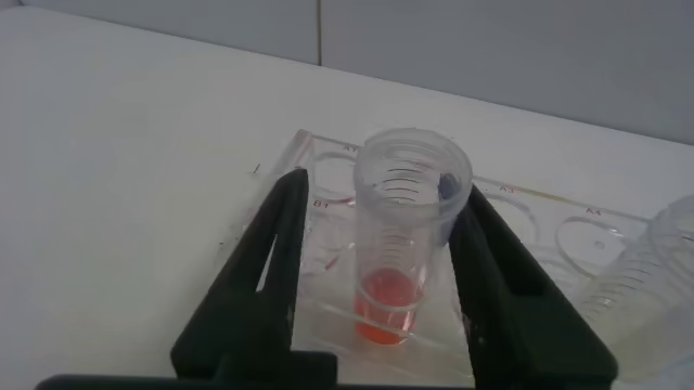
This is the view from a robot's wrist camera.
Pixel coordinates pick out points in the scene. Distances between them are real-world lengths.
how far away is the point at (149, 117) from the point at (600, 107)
0.385 meters
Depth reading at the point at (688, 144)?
0.295 meters
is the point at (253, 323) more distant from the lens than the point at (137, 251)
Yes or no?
No
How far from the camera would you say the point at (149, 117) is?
0.298 meters
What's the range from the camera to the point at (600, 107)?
0.298 meters
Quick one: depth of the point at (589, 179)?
0.259 meters
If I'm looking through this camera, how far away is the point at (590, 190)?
0.253 meters
